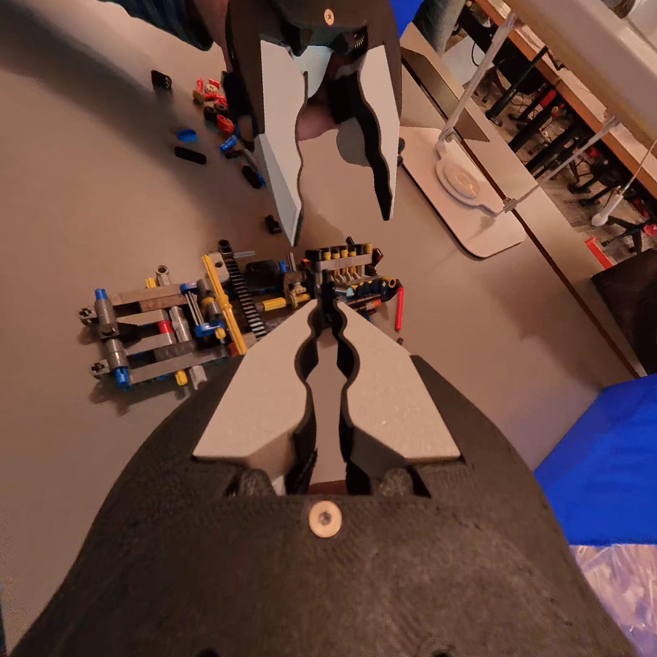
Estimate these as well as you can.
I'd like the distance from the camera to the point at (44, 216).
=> The depth is 167 millimeters.
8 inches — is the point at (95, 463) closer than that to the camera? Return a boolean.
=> True
